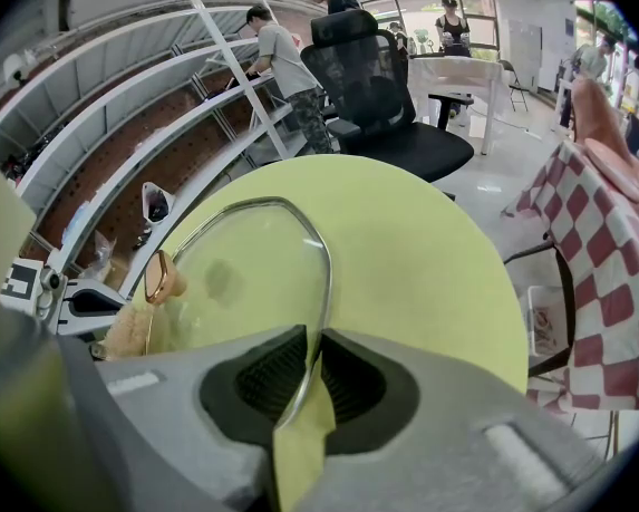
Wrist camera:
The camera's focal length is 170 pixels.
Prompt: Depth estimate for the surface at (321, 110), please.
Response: 146.7 centimeters.

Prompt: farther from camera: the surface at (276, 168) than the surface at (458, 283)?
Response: Yes.

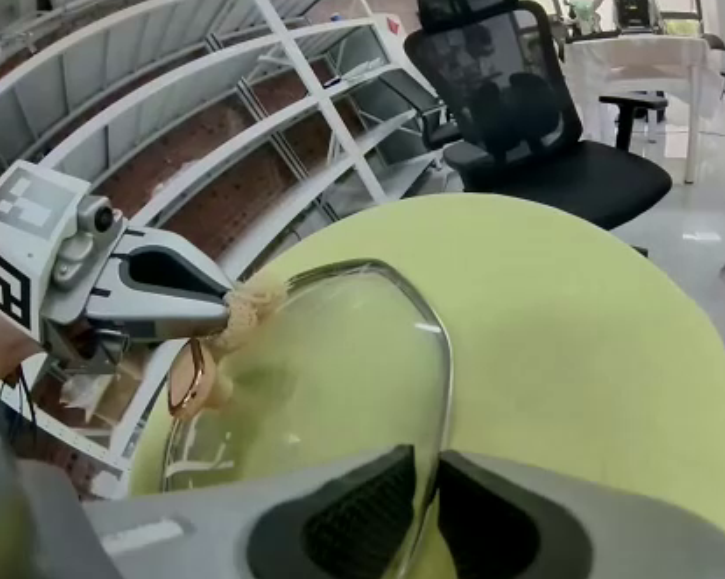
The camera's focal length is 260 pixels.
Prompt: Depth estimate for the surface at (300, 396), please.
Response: 18.4 centimeters.

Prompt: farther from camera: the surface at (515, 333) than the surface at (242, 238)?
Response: No.

